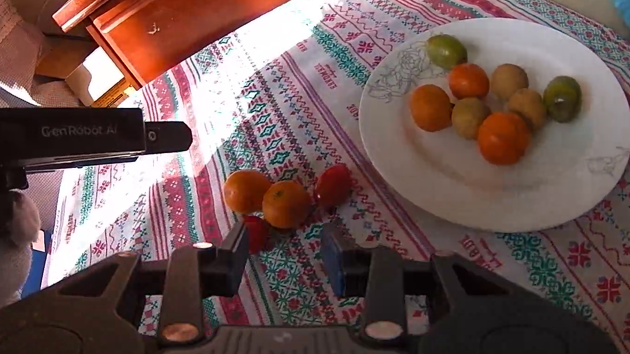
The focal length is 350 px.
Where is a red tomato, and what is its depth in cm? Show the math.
Position in the image: (333, 183)
Edge pixels: (333, 165), (333, 206)
Span in pixels = 206 - 165 = 41 px
True span ≈ 2.6 cm
Distance from the camera = focal length · true span / span in pixels = 350 · 2.6 / 41 = 22.2 cm
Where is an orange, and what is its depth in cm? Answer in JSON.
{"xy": [504, 135], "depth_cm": 16.1}
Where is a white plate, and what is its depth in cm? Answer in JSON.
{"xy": [571, 164], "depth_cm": 15.0}
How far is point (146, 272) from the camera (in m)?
0.083
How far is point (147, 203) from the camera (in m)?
0.286
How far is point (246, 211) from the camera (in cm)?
22.7
